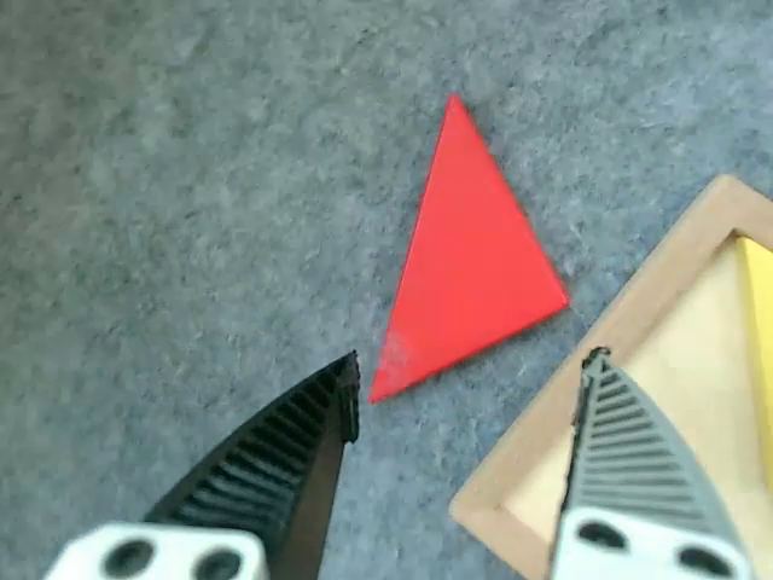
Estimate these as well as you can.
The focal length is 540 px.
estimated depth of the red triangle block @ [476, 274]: 15.7 cm
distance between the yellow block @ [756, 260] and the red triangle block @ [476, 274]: 7.0 cm
